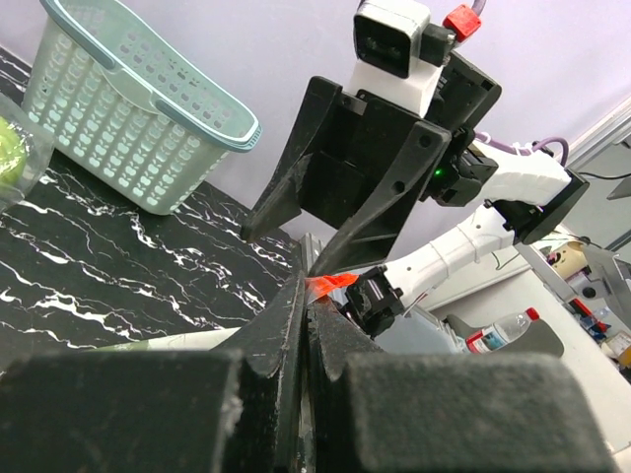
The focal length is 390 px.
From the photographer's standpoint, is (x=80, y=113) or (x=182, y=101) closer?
(x=80, y=113)

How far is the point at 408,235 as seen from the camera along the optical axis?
889 millimetres

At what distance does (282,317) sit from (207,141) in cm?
41.7

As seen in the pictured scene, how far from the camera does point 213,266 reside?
0.580 m

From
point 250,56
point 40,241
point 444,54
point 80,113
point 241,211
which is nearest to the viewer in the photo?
point 444,54

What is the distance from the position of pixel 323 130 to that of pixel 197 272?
0.346 meters

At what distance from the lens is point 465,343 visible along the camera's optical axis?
1.065 m

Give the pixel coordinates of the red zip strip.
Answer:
(329,285)

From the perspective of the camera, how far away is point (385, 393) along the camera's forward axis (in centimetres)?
3.1

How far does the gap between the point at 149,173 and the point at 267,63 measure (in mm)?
318

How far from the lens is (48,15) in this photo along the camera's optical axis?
41.6 cm

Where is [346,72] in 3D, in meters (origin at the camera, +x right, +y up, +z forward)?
(0.069, 0.305, 0.704)

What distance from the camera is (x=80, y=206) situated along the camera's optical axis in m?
0.479

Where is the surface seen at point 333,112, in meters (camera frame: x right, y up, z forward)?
(0.017, 0.088, 0.268)

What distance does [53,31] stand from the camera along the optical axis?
0.428 metres

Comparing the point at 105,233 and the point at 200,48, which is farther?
the point at 200,48

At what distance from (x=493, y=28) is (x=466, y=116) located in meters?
0.491

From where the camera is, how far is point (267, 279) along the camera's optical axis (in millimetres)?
655
